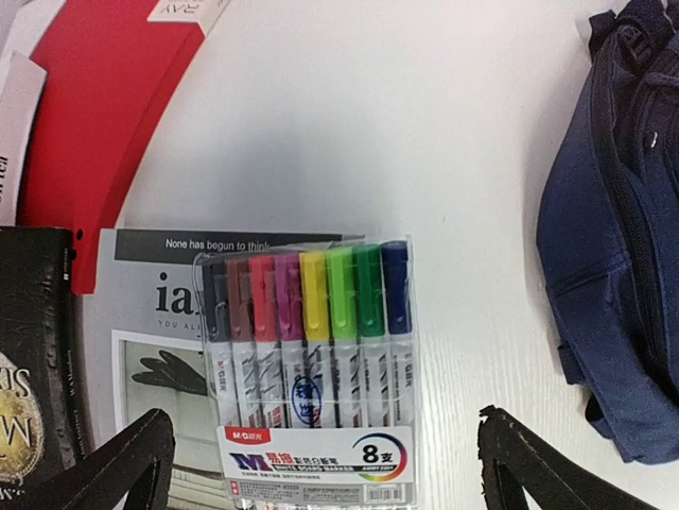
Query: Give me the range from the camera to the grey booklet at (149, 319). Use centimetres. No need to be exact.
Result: about 18 centimetres
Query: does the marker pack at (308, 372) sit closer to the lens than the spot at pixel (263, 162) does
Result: yes
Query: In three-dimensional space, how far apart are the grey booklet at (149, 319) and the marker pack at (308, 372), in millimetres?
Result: about 95 millimetres
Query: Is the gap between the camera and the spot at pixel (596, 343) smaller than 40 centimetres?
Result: yes
